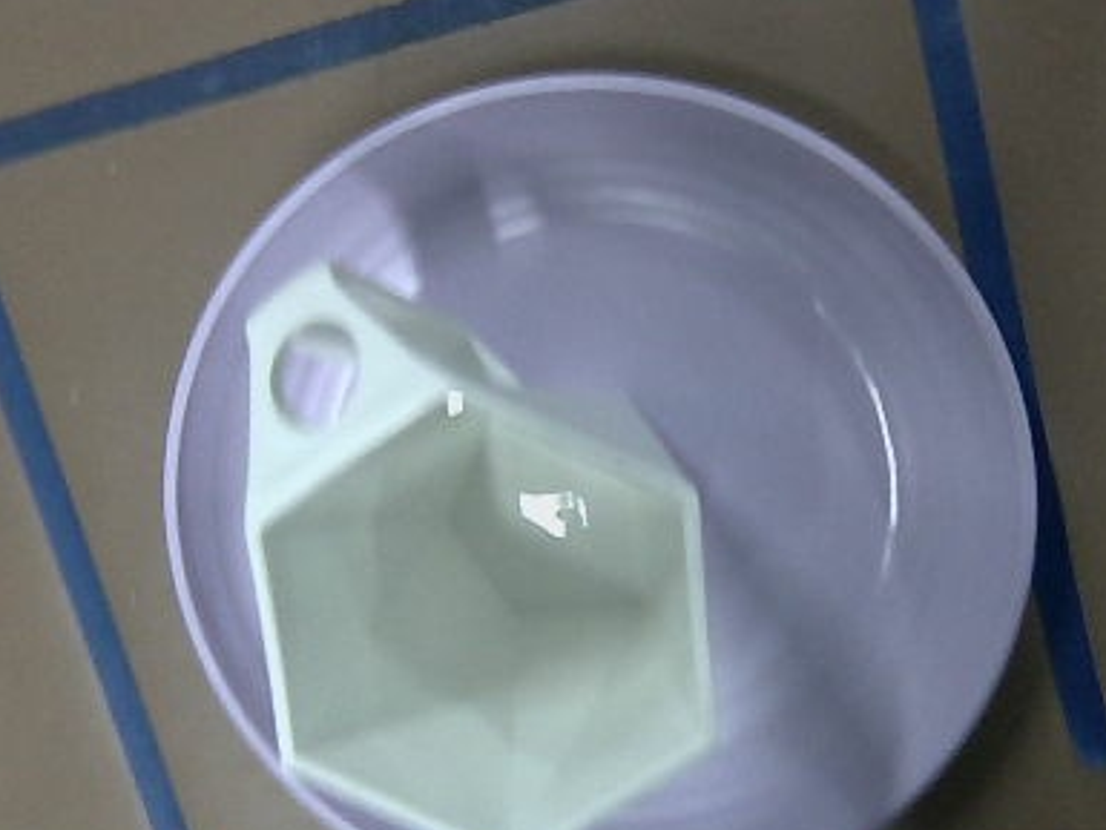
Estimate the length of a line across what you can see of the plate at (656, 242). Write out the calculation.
Actual span ≈ 19.8 cm
Edge pixels: (165, 496), (1032, 496)
Span in the image = 1032 - 165 = 867 px
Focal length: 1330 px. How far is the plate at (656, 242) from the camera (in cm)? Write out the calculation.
Depth = focal length · actual span / span in the image = 1330 · 19.8 / 867 = 30.4 cm
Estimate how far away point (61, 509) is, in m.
0.34
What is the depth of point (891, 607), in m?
0.32
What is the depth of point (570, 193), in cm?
30.7
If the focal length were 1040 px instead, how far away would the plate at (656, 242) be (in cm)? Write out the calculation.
Depth = focal length · actual span / span in the image = 1040 · 19.8 / 867 = 23.8 cm
